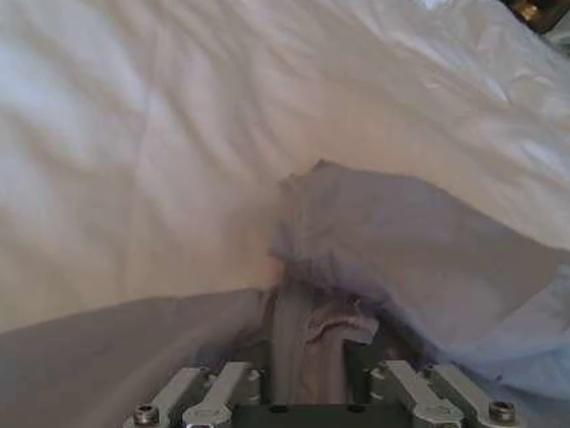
depth at the clothes near (450,263) (cm) = 27
range to the spot at pixel (411,88) (cm) = 64
the clothes near (450,263) distance from the spot at pixel (505,335) (cm) = 4
estimated depth of the spot at pixel (505,335) (cm) = 25
the spot at pixel (466,235) camera range (cm) = 30
lens-to-spot at pixel (4,258) distance (cm) = 20
farthest of the spot at pixel (365,15) and the spot at pixel (418,223) = spot at pixel (365,15)
the spot at pixel (418,223) ↔ the spot at pixel (192,311) distance (cm) = 14
